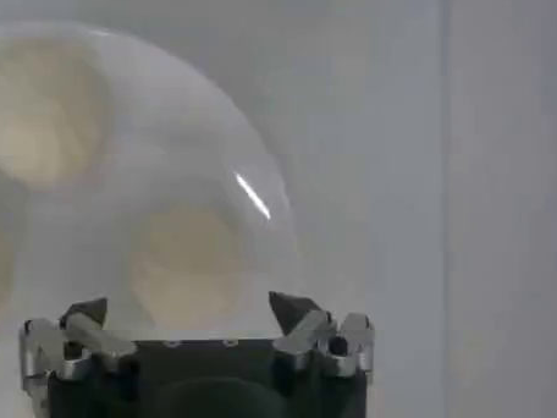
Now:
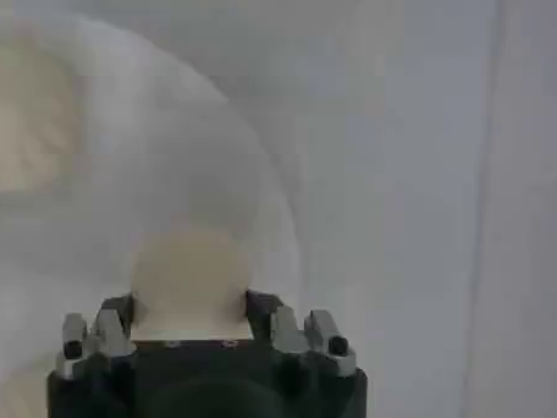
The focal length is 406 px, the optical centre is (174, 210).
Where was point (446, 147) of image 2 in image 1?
[411, 139]
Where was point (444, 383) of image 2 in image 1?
[426, 347]
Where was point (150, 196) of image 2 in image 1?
[168, 183]
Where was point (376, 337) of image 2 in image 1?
[366, 307]
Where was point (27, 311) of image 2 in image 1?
[64, 289]
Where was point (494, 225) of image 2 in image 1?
[455, 205]
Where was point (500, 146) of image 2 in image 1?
[454, 137]
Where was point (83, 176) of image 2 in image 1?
[110, 166]
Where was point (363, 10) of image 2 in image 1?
[335, 24]
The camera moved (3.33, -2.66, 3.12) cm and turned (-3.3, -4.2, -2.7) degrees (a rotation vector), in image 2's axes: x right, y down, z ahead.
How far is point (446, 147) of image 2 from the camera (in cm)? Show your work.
Match in image 1: (411, 139)
Lens distortion: small
Without the rotation = (411, 139) rotated by (3.3, 4.2, 2.7) degrees = (460, 123)
Parallax in y = 123 - 147 = -24 px
Pixels from centre = 123 - 210 = -87 px
Depth = (focal length * move down - pixels from centre * move ahead) / parallax = (406 * (-2.66) - (-87) * 3.12) / (-24) = (-1079.96 - (-271.44)) / (-24) = -808.52 / (-24) = 33.7 cm
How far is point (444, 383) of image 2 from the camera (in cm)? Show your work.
Match in image 1: (426, 347)
Lens distortion: small
Without the rotation = (426, 347) rotated by (3.3, 4.2, 2.7) degrees = (457, 340)
Parallax in y = 340 - 383 = -43 px
Pixels from centre = 340 - 210 = 130 px
Depth = (focal length * move down - pixels from centre * move ahead) / parallax = (406 * (-2.66) - 130 * 3.12) / (-43) = (-1079.96 - 405.6) / (-43) = -1485.56 / (-43) = 34.5 cm
